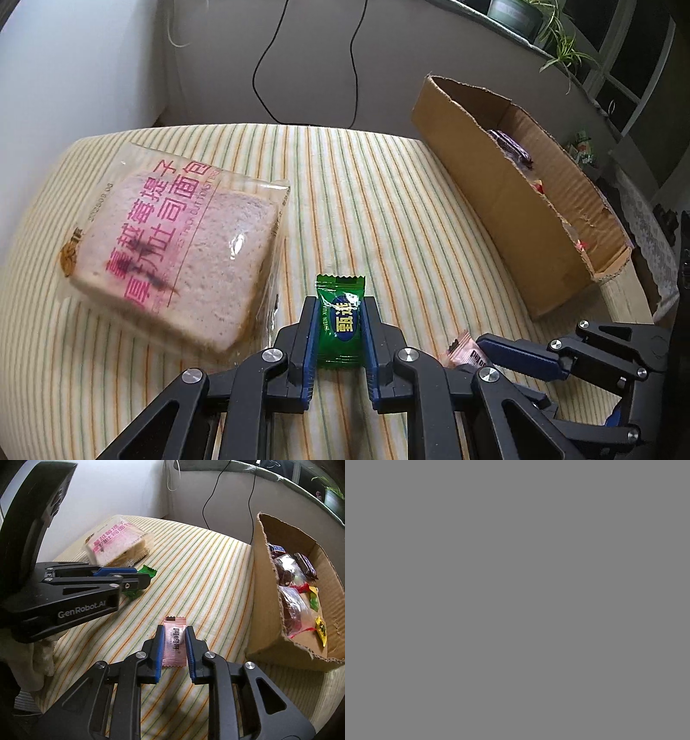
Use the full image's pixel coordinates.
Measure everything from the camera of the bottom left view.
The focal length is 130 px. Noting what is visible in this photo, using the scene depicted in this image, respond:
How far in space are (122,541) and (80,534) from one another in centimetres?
25.5

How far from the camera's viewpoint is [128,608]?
146mm

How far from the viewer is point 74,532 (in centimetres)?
26.7

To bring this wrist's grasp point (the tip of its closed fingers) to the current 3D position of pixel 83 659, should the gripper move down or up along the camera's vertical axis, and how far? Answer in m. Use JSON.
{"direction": "down", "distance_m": 0.032}

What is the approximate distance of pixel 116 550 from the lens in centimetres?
16.3

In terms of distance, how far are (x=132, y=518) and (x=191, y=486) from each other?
0.329 metres

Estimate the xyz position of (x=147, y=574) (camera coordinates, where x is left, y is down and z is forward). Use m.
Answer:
(0.029, -0.024, 0.145)

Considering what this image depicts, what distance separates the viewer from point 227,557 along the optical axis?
189mm

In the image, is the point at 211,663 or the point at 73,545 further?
the point at 73,545

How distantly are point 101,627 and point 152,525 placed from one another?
0.229m

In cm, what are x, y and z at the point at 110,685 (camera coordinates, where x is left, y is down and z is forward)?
(3.8, 5.4, 6.0)

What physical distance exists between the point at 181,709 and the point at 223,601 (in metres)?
0.122

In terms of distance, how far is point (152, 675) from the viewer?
65mm

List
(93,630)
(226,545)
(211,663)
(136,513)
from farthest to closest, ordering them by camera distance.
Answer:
(136,513) > (226,545) > (93,630) > (211,663)

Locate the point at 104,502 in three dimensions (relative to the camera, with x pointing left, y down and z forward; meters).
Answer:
(0.213, -0.292, 0.298)

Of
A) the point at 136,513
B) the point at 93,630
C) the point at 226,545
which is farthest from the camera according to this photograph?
the point at 136,513

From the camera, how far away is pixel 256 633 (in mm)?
104

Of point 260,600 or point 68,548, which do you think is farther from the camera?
point 68,548

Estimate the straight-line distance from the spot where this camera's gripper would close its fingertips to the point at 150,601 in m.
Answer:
0.046

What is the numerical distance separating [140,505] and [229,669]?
563 millimetres

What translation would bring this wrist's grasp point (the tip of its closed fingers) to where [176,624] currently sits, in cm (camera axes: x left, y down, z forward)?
(-0.2, -0.9, -0.3)

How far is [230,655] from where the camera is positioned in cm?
11.1

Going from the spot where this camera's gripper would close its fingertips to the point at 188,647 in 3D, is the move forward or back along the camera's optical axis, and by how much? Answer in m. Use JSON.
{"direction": "back", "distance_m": 0.034}

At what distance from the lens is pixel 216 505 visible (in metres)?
0.421

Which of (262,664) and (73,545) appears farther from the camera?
(73,545)

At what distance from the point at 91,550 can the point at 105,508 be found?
0.261 metres

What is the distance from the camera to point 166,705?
86mm
